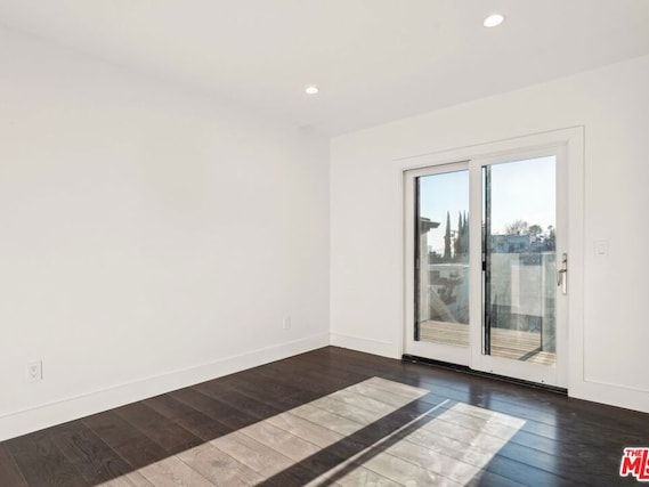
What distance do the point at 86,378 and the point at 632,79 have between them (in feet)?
14.8

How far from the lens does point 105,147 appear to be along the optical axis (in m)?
2.80

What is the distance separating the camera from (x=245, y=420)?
2.65 metres

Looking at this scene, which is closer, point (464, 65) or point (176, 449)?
point (176, 449)

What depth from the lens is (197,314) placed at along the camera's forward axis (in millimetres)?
3392

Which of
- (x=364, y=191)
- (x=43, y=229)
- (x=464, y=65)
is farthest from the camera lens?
(x=364, y=191)

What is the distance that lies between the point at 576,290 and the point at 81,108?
3984 mm

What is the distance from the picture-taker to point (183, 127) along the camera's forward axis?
3296 millimetres

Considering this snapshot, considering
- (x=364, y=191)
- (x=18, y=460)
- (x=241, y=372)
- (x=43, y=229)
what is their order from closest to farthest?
(x=18, y=460), (x=43, y=229), (x=241, y=372), (x=364, y=191)

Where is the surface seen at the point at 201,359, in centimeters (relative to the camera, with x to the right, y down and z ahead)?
(-110, 104, 341)

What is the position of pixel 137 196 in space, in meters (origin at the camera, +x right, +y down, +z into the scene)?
(-1.47, -0.37, 2.98)

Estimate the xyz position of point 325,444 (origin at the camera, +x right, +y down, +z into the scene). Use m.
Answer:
(0.00, 1.21, 2.33)

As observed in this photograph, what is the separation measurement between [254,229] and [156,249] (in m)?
1.06

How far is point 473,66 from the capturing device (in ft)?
9.86

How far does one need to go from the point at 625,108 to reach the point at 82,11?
3.75 meters

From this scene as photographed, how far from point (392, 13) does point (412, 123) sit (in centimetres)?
185

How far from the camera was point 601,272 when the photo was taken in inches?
120

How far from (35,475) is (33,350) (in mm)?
788

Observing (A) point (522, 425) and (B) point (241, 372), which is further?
(B) point (241, 372)

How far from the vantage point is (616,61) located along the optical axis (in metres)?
2.95

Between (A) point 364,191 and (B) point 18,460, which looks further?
(A) point 364,191

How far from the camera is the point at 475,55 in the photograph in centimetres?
284

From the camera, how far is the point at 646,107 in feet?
9.42
